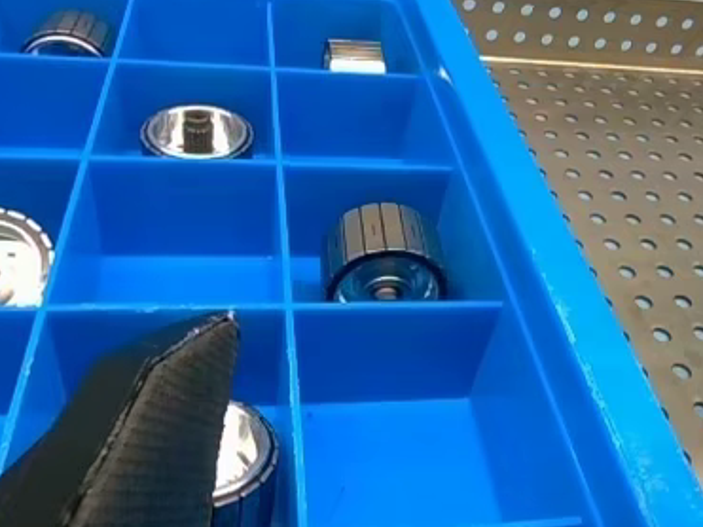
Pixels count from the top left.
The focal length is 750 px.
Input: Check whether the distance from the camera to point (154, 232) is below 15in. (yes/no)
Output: Yes.
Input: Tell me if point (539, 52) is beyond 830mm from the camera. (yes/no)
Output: No.
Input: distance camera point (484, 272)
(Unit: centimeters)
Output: ~18.9cm.
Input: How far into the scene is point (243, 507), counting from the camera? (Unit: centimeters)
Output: ~14.8cm.
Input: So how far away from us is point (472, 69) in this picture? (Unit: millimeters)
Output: ~228mm.
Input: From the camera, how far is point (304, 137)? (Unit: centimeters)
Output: ~26.5cm.
